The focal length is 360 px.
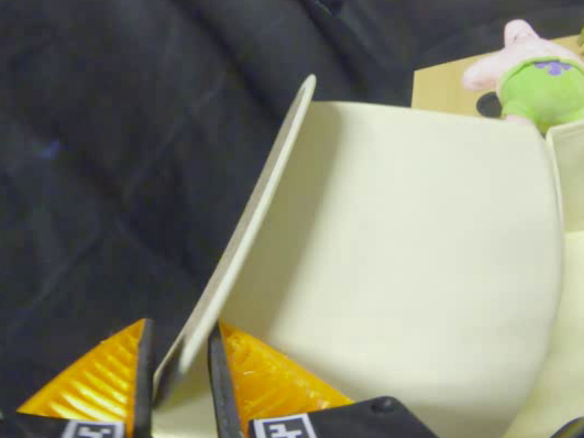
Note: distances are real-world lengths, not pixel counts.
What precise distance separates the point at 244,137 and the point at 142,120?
0.188 meters

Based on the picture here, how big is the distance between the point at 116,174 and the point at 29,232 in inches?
6.57

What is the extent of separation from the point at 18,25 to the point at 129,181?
13.37 inches

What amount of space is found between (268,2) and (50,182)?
21.42 inches

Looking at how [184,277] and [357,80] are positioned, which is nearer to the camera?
[184,277]

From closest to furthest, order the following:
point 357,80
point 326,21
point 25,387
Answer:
point 25,387 → point 326,21 → point 357,80

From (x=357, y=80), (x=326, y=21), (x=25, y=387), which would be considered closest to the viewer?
(x=25, y=387)

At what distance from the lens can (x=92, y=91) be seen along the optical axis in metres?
0.441

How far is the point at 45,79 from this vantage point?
1.284 feet

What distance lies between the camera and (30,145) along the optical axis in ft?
1.302

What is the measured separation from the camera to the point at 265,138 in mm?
647

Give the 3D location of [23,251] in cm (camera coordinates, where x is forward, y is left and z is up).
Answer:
(40.5, 37.0, -6.4)

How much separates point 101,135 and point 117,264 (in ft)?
0.747

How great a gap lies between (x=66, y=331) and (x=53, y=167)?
0.291 metres

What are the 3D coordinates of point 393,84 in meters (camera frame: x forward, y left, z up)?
(0.767, -0.255, 0.340)

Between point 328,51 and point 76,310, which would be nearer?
point 76,310

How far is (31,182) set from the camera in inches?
15.99

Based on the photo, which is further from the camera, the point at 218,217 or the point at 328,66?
the point at 328,66

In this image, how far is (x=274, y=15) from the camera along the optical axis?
59.0cm

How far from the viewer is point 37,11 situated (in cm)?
35.4

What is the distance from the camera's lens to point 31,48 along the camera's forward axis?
1.198 feet

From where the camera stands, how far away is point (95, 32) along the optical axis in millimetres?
420

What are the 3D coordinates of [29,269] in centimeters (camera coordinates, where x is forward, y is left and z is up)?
(41.0, 36.3, -9.4)
